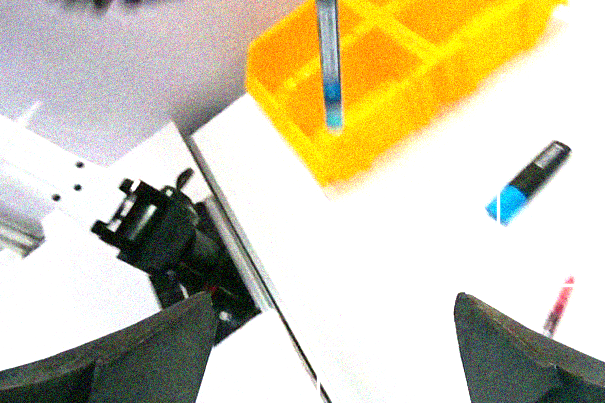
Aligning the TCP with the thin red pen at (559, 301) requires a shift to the right.
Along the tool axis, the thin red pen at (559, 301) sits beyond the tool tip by 0.122m.
